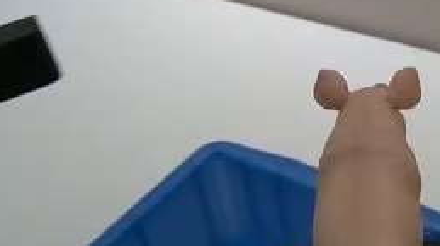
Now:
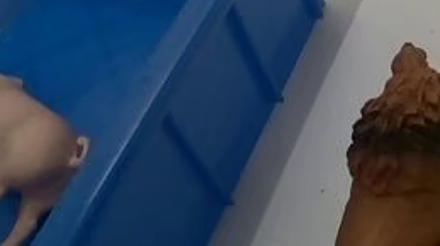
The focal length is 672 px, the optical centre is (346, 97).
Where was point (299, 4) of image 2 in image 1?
out of view
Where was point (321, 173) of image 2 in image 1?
out of view
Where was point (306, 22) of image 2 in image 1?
out of view
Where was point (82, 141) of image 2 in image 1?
out of view
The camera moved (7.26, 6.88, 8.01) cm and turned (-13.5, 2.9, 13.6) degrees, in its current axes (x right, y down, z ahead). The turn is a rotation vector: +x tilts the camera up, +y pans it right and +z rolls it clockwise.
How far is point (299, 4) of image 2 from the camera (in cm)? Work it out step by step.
In image 1: out of view, so can't triangulate
Depth by eye ~ 27.3 cm
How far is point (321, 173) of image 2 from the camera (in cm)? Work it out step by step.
In image 1: out of view, so can't triangulate
Depth by eye ~ 24.2 cm
